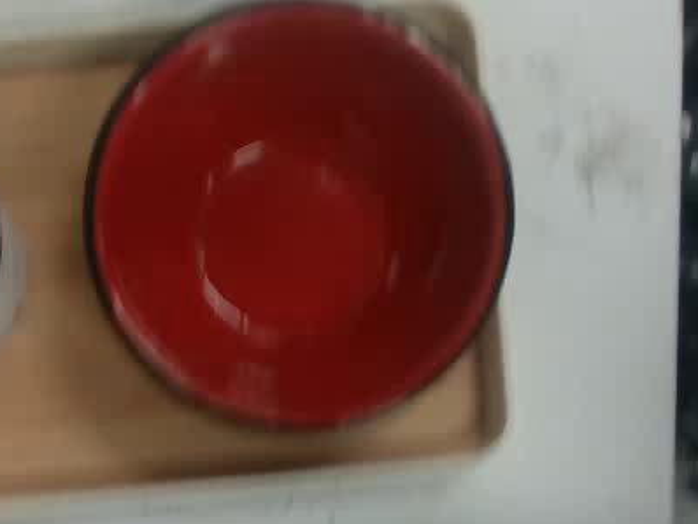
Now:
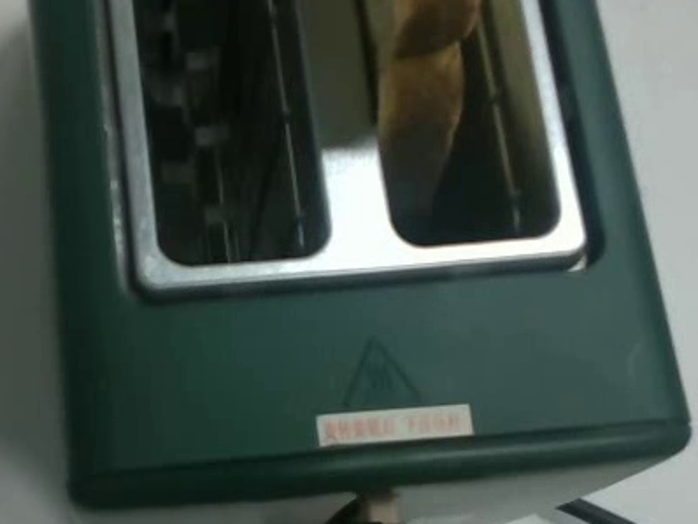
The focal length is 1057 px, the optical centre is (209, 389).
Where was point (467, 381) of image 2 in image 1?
out of view
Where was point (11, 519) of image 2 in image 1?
out of view
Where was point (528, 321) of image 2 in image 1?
out of view
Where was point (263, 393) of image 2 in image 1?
out of view
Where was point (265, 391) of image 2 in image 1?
out of view
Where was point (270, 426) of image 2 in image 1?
out of view
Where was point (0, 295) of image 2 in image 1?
out of view
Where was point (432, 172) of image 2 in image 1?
out of view
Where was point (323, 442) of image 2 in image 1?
out of view
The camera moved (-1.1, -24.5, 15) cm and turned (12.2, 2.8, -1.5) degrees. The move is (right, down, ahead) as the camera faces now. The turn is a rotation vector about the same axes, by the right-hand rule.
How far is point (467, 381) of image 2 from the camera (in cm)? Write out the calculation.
In image 1: out of view, so can't triangulate
Depth by eye ≈ 20.9 cm
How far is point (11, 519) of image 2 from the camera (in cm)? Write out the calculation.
In image 1: out of view, so can't triangulate
Depth by eye ≈ 34.3 cm
